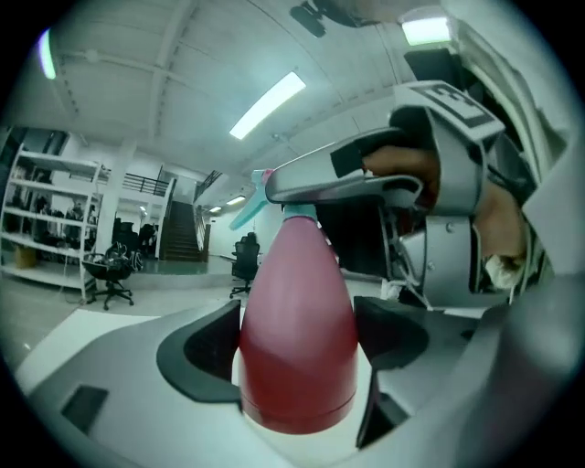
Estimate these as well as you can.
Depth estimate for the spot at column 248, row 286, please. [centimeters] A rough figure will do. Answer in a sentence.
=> The spot at column 248, row 286 appears at a camera distance of 237 cm.
